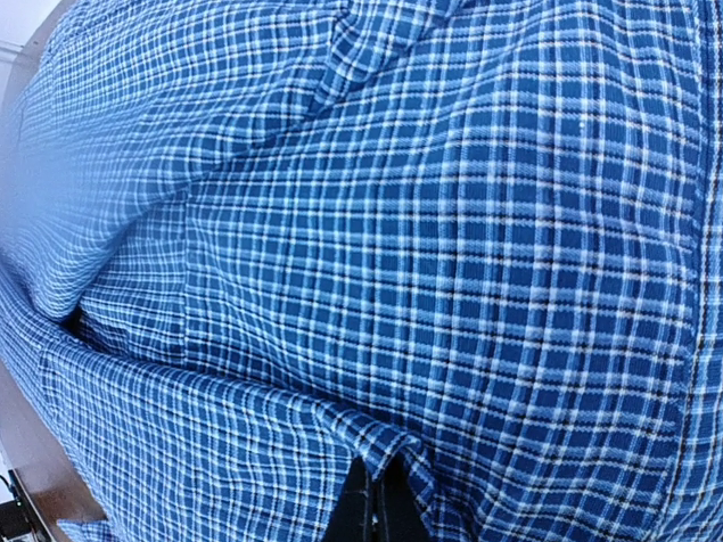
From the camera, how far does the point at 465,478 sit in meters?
0.103

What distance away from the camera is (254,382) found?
0.455 feet

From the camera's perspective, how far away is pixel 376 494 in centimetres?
7.7

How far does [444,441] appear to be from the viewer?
0.346 feet

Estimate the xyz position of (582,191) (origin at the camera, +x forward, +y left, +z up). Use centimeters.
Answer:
(9.2, -6.0, 2.2)

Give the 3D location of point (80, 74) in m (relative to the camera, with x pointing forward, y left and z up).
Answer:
(0.175, 0.176, 0.122)

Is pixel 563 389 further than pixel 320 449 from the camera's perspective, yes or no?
No

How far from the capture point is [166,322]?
0.161 m

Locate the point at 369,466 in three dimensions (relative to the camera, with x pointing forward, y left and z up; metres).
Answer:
(0.098, -0.002, -0.054)

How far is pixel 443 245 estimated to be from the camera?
10.7 centimetres

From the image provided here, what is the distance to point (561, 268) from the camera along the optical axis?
95mm

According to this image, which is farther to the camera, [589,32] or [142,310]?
[142,310]

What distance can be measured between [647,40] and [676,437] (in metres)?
0.119

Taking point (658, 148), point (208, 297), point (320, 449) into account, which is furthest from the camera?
point (208, 297)

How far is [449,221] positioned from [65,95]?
0.836ft

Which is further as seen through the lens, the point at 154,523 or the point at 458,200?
the point at 154,523

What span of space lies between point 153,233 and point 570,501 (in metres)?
0.196

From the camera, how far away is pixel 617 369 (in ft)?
0.290

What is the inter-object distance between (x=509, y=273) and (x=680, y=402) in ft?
0.214

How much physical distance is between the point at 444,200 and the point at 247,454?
0.392ft

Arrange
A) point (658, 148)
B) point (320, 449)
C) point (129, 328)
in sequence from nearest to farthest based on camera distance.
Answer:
point (658, 148) → point (320, 449) → point (129, 328)

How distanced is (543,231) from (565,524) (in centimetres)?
8.9

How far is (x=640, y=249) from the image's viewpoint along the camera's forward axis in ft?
0.283
